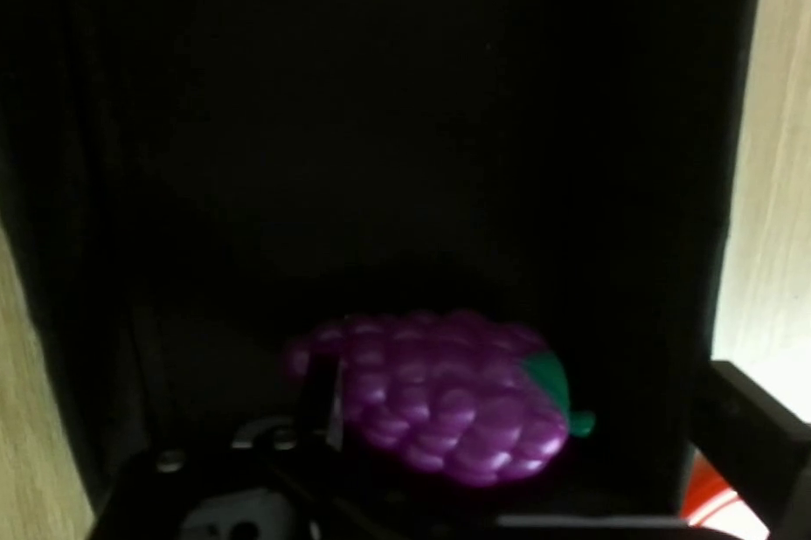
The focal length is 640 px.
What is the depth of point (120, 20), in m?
0.152
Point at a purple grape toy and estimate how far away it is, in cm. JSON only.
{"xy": [453, 389], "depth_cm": 16.2}
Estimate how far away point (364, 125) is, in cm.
17.5
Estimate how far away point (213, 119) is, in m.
0.164
